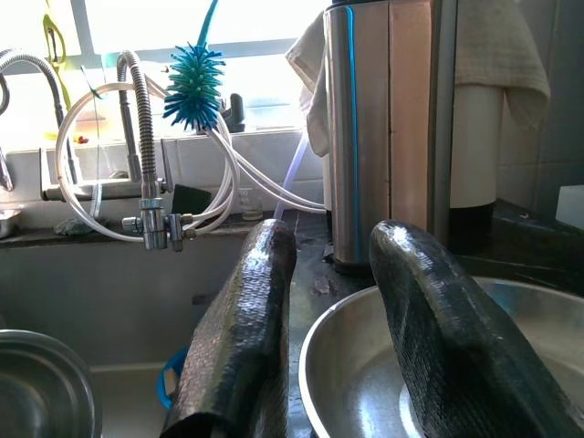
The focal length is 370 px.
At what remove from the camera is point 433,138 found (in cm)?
30.7

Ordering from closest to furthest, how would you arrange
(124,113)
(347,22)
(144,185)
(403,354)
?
(403,354), (347,22), (144,185), (124,113)

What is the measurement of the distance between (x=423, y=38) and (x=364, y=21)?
4.9 cm

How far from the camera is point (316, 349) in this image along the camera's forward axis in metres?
0.20

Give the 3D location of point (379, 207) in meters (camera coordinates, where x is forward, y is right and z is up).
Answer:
(0.325, 0.078, 0.006)

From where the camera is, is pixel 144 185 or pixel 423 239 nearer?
pixel 423 239

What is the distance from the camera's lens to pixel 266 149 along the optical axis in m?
0.56

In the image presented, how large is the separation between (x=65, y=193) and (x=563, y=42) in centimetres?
75.0

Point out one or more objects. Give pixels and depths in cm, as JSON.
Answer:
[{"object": "blue bottle brush", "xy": [193, 91], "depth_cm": 37.4}, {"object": "faucet hoses", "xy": [145, 137], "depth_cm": 37.3}, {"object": "tall steel knife holder", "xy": [383, 119], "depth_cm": 30.6}]

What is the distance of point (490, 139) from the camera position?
42.2 centimetres

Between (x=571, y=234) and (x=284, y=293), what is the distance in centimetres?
44.7

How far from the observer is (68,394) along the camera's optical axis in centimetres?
28.5

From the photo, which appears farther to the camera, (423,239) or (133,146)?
(133,146)

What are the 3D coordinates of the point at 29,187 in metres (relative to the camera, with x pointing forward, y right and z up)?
(0.587, -0.422, 0.043)

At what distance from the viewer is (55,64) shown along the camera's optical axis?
1.762ft

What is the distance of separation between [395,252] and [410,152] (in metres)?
0.24

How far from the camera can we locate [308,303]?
302 mm

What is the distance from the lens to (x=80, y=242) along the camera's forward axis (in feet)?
1.74
